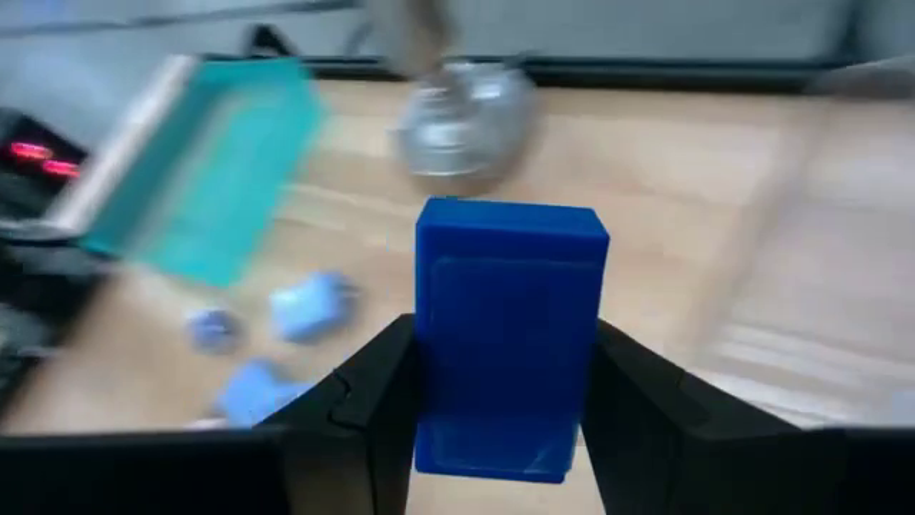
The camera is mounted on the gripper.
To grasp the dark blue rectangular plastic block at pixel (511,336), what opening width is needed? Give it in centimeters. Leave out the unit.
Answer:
3.3
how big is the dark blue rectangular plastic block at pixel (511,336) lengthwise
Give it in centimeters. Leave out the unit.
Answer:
5.8
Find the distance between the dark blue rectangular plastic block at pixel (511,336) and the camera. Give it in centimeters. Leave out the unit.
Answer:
8.7
